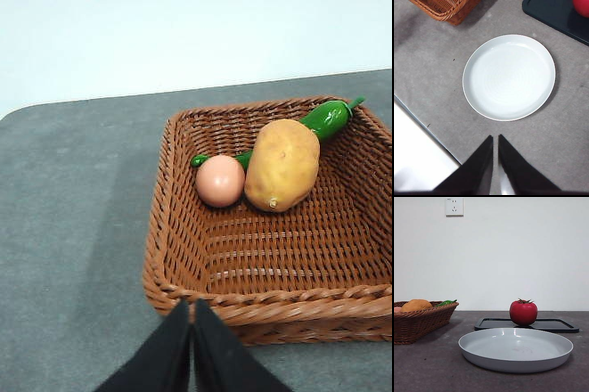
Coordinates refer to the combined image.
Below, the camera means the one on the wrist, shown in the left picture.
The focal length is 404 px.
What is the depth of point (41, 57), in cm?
66.8
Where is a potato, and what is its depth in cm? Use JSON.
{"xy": [283, 164], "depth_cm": 31.0}
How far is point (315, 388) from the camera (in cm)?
22.4
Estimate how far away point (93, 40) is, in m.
0.661
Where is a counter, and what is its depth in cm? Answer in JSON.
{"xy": [35, 268], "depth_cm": 33.3}
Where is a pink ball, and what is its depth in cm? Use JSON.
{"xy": [220, 181], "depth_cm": 33.7}
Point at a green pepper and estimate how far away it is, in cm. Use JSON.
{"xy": [327, 118], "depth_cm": 38.9}
